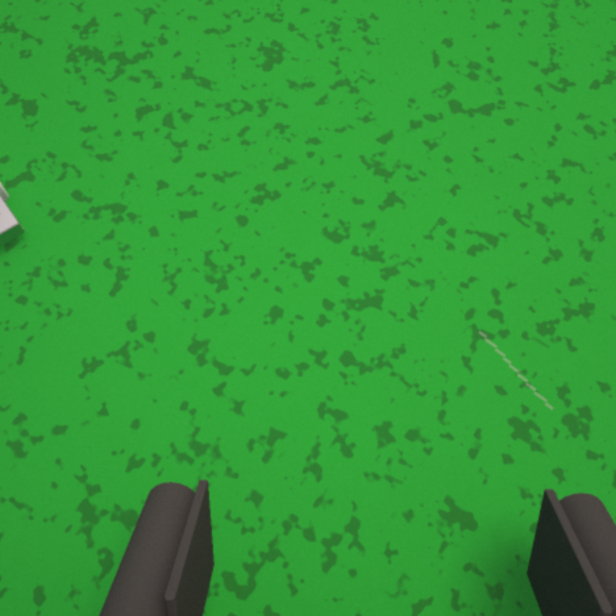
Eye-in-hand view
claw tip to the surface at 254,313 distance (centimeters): 5.7
